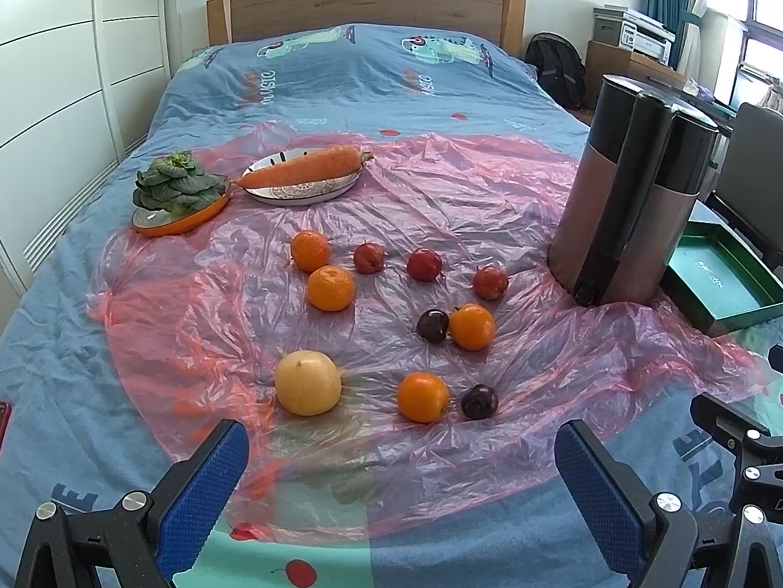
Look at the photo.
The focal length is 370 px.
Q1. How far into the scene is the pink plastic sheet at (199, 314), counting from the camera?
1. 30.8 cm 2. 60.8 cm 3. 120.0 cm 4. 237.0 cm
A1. 1

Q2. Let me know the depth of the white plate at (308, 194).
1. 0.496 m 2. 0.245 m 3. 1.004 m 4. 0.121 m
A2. 1

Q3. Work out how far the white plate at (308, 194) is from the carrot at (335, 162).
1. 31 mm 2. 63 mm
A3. 2

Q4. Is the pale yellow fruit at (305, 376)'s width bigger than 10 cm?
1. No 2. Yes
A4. 1

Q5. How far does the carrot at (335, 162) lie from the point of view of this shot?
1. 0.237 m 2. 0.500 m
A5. 2

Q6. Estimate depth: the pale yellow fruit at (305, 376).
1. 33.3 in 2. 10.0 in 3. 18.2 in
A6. 2

